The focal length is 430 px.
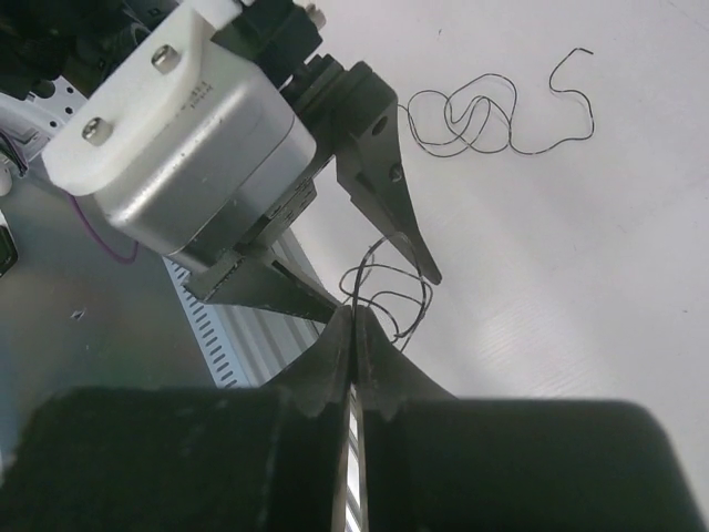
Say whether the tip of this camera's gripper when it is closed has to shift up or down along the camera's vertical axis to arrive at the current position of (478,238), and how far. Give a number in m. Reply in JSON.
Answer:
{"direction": "up", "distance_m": 0.045}

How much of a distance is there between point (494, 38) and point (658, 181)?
23.3 cm

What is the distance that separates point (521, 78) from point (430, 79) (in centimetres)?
9.9

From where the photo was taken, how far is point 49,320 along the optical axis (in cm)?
60.7

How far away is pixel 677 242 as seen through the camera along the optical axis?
39.1 cm

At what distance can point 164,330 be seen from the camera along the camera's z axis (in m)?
0.548

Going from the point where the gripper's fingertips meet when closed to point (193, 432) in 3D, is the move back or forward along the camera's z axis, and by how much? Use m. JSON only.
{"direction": "back", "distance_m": 0.118}

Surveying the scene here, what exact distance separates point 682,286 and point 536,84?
9.69 inches

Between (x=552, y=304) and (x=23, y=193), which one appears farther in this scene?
(x=23, y=193)

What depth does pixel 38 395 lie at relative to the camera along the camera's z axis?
58.6 centimetres

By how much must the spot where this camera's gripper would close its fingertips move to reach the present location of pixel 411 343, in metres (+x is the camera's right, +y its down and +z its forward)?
(0.057, 0.061, 0.290)

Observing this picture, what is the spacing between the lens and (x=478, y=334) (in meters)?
0.423

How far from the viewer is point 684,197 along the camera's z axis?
1.304ft

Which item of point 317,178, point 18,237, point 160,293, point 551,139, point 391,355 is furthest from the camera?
point 18,237

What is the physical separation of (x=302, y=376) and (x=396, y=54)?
51.5 centimetres

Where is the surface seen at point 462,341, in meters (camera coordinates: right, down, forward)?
(0.104, 0.075, 0.426)

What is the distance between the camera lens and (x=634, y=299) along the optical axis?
39.1cm

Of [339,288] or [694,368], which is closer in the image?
[694,368]

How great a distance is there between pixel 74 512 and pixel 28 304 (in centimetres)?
75.8

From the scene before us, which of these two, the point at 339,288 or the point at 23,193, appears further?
the point at 23,193

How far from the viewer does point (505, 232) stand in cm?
43.7

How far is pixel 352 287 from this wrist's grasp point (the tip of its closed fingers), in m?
0.323

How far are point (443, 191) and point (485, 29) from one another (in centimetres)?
19.9

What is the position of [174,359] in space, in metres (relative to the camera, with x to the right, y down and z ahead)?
(-0.227, 0.116, 0.534)

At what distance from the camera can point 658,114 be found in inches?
16.52

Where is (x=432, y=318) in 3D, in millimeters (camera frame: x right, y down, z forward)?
(76, 53, 439)

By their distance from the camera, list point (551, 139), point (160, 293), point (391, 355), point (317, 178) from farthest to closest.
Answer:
point (160, 293), point (317, 178), point (551, 139), point (391, 355)
